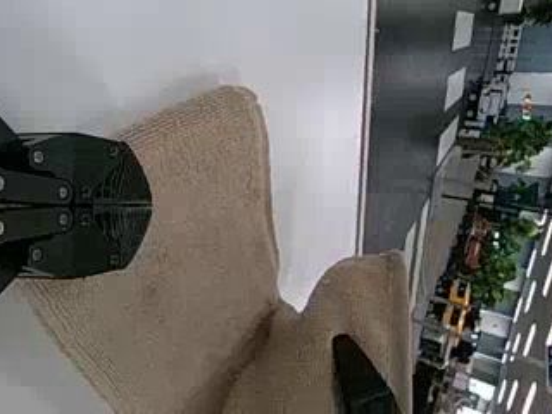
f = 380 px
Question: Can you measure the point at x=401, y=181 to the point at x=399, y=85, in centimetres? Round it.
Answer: 122 cm

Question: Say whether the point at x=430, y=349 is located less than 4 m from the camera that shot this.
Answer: nope

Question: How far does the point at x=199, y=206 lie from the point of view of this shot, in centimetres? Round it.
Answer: 23 cm

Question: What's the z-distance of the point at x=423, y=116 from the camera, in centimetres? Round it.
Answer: 482 cm

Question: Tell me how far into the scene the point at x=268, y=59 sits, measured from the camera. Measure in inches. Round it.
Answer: 12 in

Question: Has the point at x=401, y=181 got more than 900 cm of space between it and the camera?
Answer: nope

